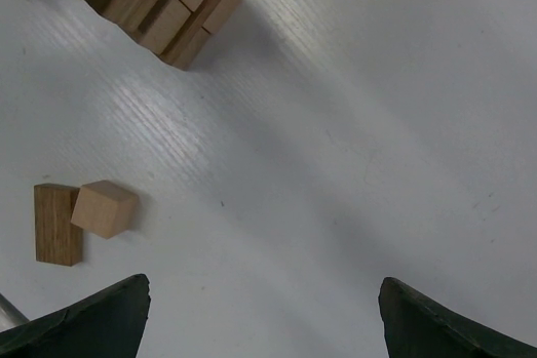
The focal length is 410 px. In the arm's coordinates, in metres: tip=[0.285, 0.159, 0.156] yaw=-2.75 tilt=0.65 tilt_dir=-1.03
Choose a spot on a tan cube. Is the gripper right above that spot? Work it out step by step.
Tan cube: pixel (106, 206)
Going straight down, the gripper lands at: (294, 212)
Error right in the image ~ -0.126 m
Error up in the image ~ 0.007 m
Image right, in the arm's axes = (cos(yaw), sin(yaw)) = (cos(-2.75), sin(-2.75)) = (-0.924, -0.382)
Image up, in the arm's axes = (-sin(yaw), cos(yaw)) = (0.382, -0.924)
Move = error right * image right + error up * image up = -0.126 * (-0.924, -0.382) + 0.007 * (0.382, -0.924) = (0.119, 0.042) m
Goal = tip + move = (0.285, 0.159) + (0.119, 0.042) = (0.404, 0.201) m
Length of the move = sqrt(0.119**2 + 0.042**2) = 0.126 m
Lined up (within 0.02 m)? 0.126 >= 0.02, so no
